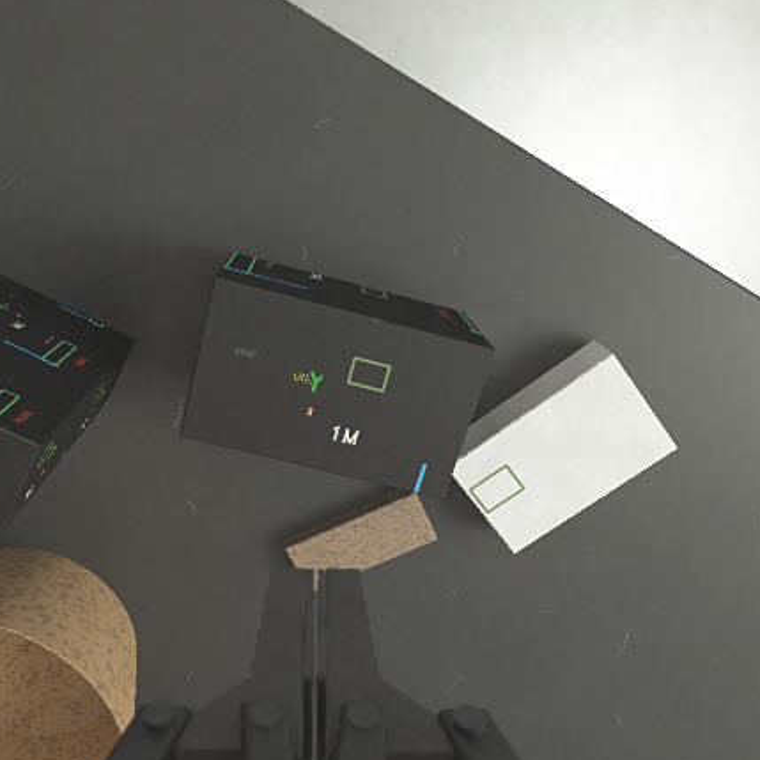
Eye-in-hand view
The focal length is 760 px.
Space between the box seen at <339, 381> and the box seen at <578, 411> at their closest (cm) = 1.2
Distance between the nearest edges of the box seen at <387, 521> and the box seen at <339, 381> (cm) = 3.1
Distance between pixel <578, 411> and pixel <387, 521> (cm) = 13.2
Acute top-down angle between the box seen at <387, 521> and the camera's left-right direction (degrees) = 24
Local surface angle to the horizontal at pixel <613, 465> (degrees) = 0
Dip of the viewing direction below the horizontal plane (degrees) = 72
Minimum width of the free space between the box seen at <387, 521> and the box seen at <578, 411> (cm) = 2.7
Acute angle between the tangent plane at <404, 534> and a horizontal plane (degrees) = 0
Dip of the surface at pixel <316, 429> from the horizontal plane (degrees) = 0
